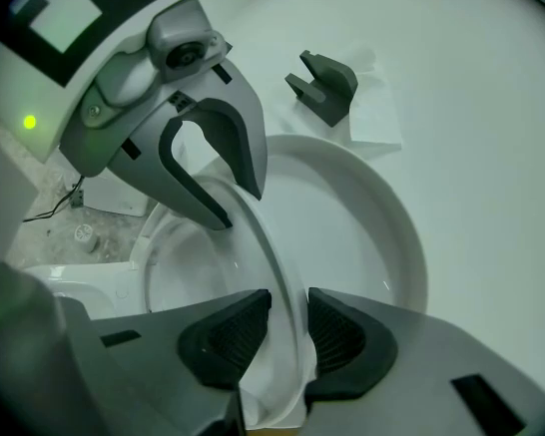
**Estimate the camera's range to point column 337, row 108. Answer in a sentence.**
Its depth is about 27.8 centimetres.

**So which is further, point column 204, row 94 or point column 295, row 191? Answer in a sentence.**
Point column 295, row 191 is more distant.

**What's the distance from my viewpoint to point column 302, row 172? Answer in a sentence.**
I'd estimate 16.3 centimetres.

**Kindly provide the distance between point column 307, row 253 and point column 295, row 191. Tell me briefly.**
7.1 centimetres or so.

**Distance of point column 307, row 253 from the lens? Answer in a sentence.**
It's roughly 15.3 centimetres from the lens.

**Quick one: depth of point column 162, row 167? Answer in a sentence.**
I'd say 7.7 centimetres.

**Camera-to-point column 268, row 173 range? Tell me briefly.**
Around 18.8 centimetres.

